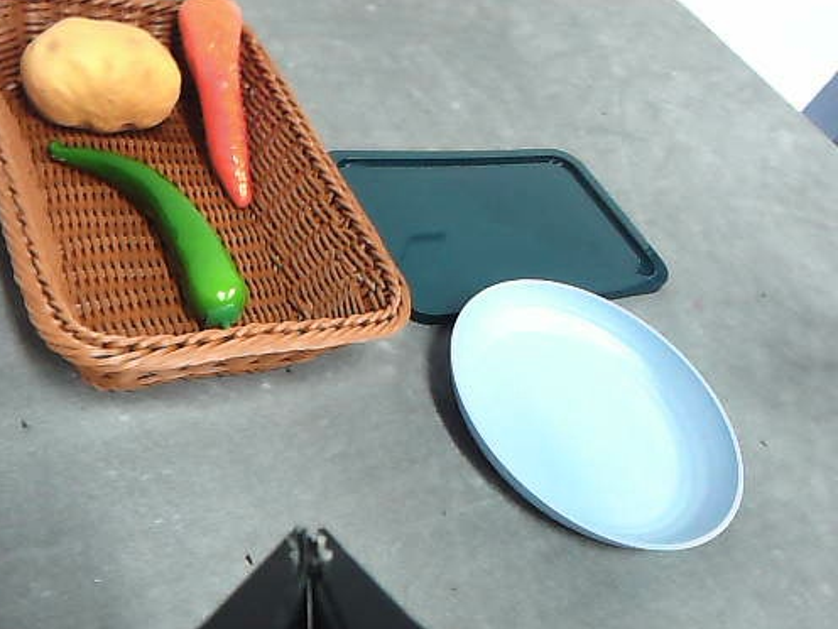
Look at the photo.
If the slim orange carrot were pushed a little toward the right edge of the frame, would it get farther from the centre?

No

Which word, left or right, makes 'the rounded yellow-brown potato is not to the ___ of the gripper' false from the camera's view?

Left

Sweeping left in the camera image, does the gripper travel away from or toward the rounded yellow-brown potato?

Toward

